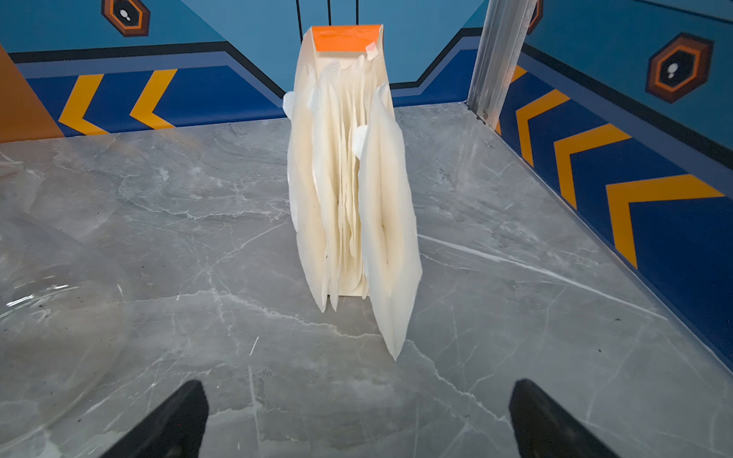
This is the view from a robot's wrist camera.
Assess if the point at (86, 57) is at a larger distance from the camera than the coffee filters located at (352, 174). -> Yes
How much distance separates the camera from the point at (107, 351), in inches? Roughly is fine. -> 7 inches
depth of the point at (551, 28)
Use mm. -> 352 millimetres
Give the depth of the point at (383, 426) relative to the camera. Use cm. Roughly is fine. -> 16 centimetres
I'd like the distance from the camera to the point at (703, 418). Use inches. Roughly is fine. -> 7 inches
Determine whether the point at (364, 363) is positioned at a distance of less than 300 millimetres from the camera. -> Yes
